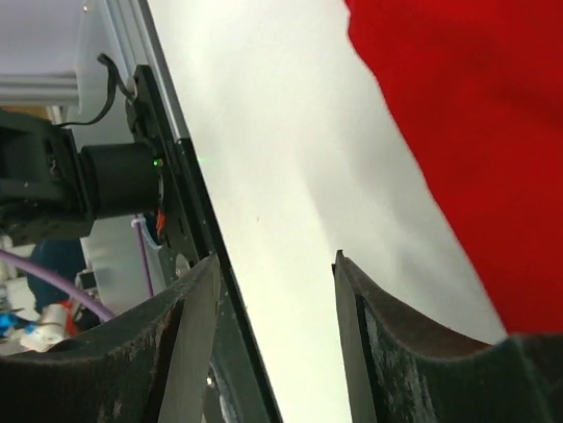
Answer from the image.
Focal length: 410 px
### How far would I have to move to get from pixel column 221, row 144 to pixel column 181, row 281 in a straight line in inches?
7.0 inches

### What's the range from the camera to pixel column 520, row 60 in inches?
4.3 inches

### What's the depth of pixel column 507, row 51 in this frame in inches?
4.4 inches

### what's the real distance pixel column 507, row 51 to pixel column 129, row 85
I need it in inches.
14.3 inches

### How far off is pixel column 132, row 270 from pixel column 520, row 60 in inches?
19.4 inches

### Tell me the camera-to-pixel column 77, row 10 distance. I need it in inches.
20.9 inches

